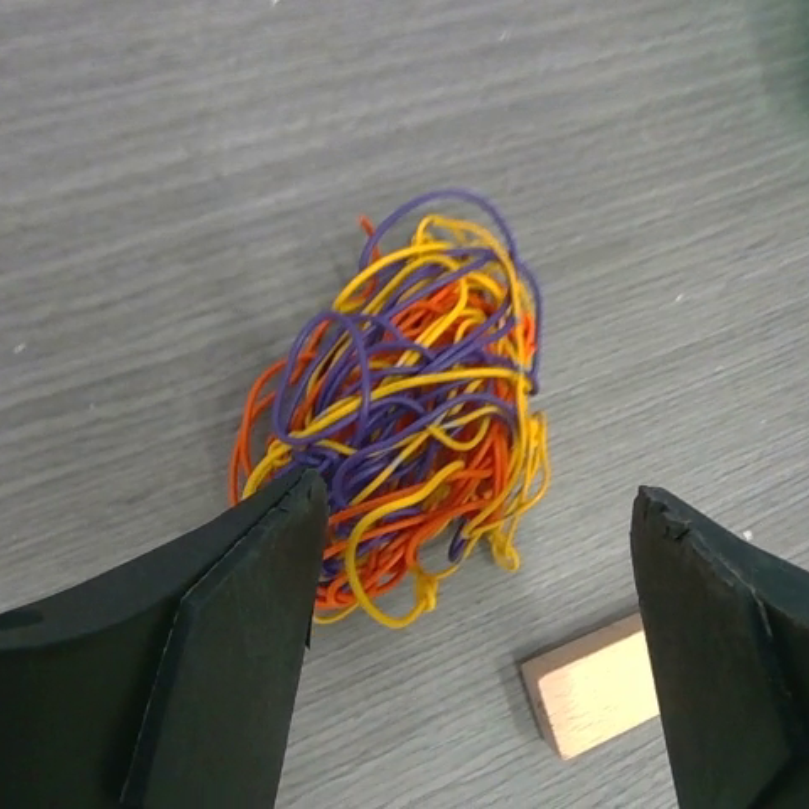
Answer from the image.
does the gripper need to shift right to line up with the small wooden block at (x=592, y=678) Yes
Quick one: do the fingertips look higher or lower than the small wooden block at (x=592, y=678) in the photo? Higher
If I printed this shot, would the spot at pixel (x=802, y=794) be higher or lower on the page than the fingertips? Lower
